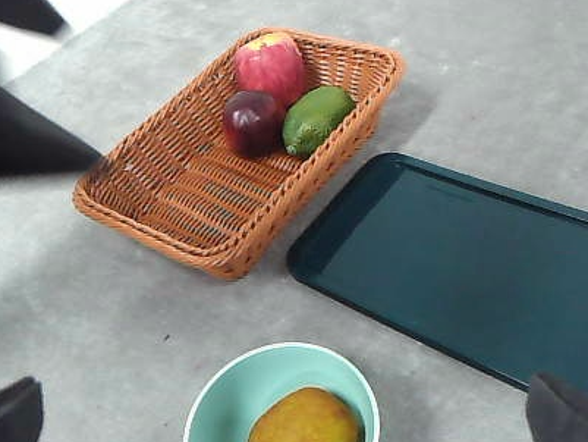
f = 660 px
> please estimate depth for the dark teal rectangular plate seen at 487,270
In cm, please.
50.4 cm
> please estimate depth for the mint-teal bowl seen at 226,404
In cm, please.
43.9 cm
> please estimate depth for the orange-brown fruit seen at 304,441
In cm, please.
39.8 cm
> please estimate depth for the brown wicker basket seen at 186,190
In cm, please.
62.8 cm
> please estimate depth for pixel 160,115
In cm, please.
62.4 cm
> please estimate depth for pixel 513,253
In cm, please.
51.1 cm
